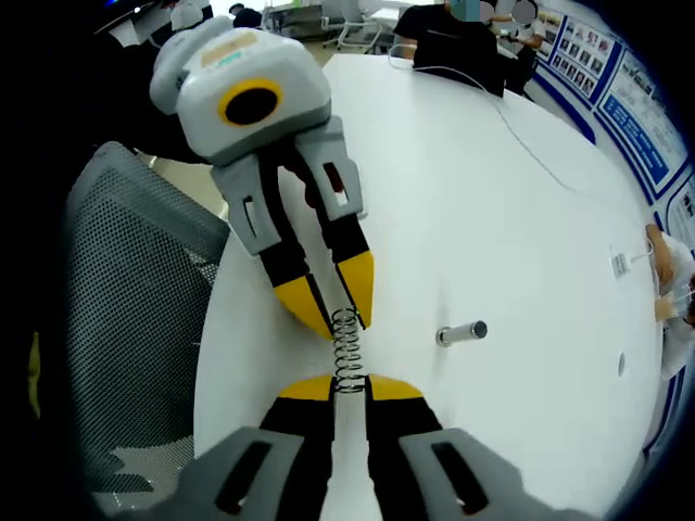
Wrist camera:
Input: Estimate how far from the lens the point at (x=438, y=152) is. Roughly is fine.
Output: roughly 0.25 m
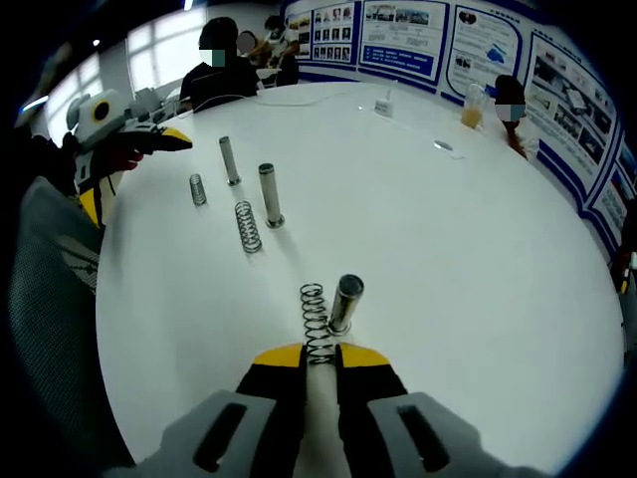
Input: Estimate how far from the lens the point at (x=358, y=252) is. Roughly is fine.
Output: roughly 0.17 m
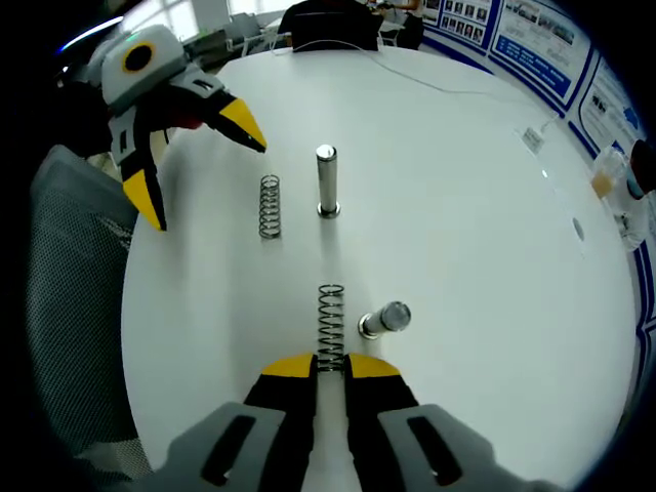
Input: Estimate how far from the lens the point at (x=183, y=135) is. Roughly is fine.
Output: roughly 0.22 m
